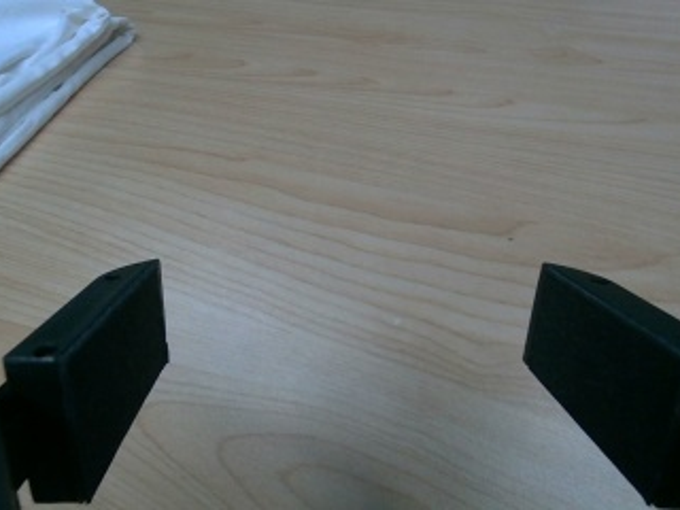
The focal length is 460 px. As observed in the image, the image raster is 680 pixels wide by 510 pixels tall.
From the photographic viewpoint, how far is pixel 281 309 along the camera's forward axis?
0.557 ft

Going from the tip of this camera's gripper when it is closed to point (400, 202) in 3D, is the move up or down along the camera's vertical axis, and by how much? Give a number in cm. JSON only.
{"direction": "up", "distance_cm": 3.2}

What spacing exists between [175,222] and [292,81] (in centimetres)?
13.0

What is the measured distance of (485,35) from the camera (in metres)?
0.32

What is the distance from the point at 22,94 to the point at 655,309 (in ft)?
0.98

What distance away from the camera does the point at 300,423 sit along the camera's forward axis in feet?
0.46

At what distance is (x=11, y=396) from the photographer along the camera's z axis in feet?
0.20

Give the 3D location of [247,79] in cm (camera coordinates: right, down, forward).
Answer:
(-5.8, -11.0, 28.5)

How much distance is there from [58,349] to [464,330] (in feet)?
0.44

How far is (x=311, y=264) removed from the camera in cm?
18.4

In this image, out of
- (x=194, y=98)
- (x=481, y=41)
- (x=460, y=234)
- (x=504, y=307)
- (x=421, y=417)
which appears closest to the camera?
(x=421, y=417)

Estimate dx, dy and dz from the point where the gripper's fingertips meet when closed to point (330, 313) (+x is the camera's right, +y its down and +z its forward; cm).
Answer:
(-0.3, 1.3, 5.6)

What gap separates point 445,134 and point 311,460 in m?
0.17

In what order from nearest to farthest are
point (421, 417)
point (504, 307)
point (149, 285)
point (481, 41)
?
point (149, 285)
point (421, 417)
point (504, 307)
point (481, 41)

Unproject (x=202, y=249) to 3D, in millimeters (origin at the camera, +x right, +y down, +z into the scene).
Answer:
(-57, -2, 189)

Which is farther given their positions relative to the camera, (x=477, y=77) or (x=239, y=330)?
(x=477, y=77)

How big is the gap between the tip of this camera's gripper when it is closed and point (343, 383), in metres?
0.05

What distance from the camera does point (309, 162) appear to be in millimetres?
228

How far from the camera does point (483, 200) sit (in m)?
0.21

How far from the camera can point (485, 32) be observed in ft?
1.06

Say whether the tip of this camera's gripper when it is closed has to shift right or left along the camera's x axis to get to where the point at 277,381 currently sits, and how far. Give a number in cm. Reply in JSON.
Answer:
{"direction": "left", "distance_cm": 2.0}

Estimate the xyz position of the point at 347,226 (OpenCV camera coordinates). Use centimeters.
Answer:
(0.3, -1.2, 19.9)

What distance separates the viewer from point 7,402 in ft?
0.20

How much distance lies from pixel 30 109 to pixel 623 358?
11.71 inches

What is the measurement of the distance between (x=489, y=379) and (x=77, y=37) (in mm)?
306

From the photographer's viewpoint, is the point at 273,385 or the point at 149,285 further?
the point at 273,385
